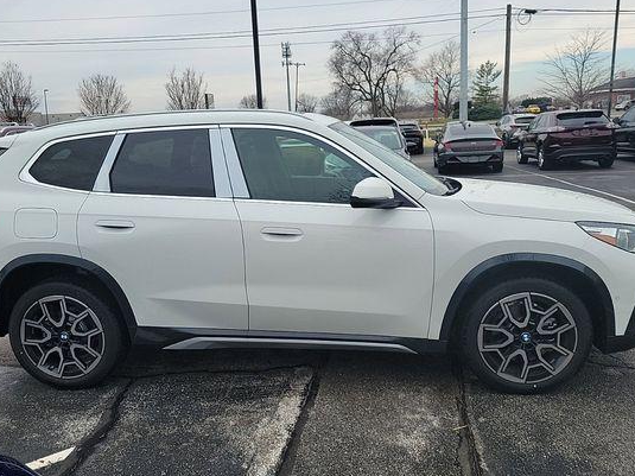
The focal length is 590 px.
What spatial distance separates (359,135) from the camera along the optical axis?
4.21 meters

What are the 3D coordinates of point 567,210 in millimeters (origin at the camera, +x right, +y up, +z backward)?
(1511, 164, -3589)

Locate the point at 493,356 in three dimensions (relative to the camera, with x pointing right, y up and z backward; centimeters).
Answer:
(108, -73, -365)

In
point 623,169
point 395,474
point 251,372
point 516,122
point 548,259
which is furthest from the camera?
point 516,122

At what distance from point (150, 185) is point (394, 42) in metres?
64.2

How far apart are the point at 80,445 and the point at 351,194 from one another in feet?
6.95

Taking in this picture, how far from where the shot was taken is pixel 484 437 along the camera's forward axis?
324 centimetres

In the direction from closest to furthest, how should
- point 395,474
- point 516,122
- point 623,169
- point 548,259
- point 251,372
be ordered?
point 395,474 → point 548,259 → point 251,372 → point 623,169 → point 516,122

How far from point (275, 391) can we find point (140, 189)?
1.57 m

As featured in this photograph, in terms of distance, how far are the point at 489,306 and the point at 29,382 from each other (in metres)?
3.20

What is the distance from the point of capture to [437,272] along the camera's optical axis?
3.52 metres

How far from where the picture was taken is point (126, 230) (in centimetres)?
367

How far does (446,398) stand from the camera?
3.69 m

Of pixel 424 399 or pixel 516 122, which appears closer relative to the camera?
pixel 424 399

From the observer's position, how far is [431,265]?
351 cm

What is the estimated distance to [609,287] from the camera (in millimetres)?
3478

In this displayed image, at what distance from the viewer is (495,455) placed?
3069 millimetres

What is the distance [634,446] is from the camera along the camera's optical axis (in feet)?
10.2

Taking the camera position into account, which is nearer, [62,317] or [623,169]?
[62,317]

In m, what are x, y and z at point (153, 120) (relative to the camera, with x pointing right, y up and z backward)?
(-1.09, 0.78, -3.92)

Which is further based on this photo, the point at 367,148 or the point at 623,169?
the point at 623,169

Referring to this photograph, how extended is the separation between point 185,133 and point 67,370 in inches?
69.8

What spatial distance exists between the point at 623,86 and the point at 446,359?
6343 cm
